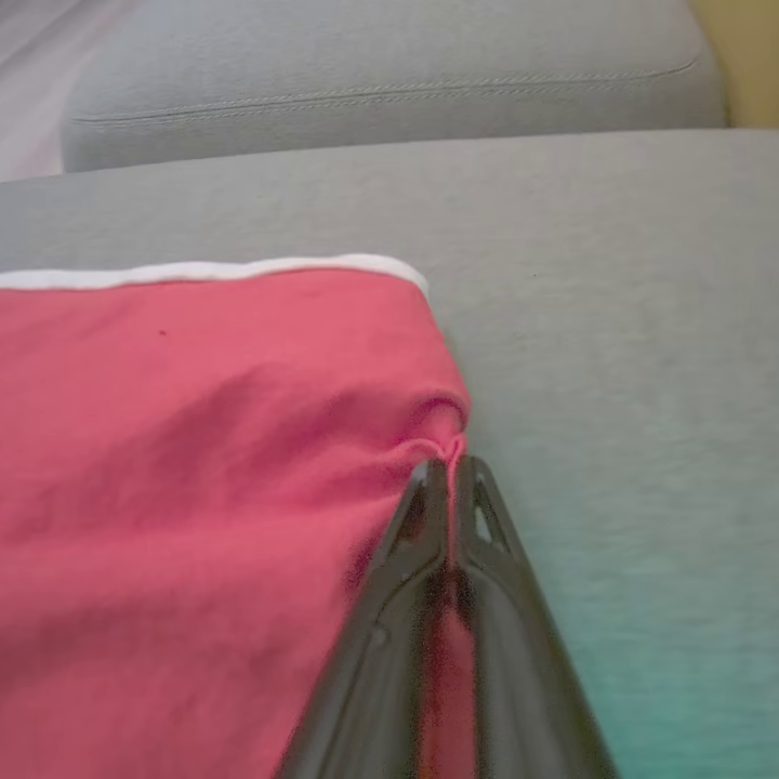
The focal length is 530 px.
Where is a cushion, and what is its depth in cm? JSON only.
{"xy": [229, 77], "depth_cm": 41.9}
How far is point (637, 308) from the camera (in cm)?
18.9
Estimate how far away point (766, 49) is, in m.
0.393
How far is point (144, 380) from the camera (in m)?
0.173
